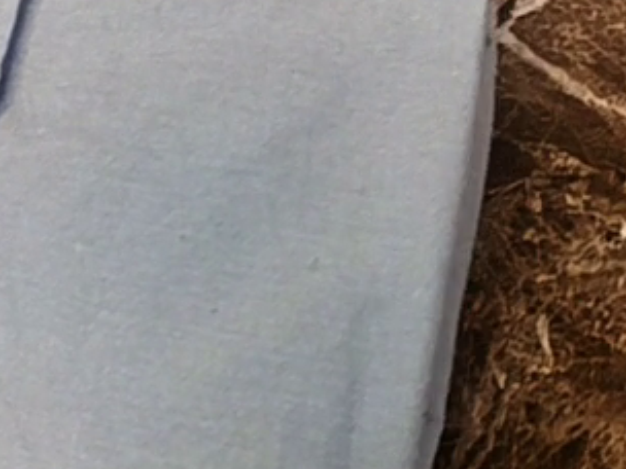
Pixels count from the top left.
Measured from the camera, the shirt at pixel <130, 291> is 0.154 meters away.
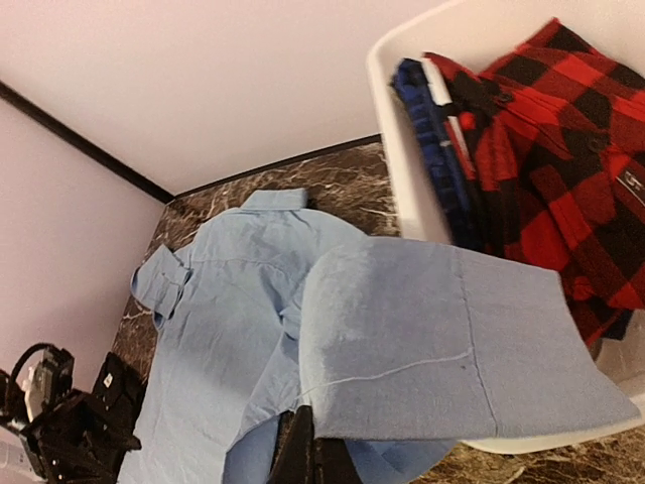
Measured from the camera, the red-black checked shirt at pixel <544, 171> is 0.201 meters away.
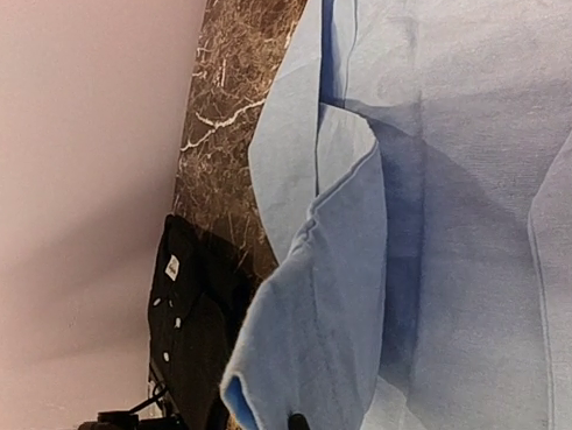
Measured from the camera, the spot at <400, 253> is 0.223 meters away.
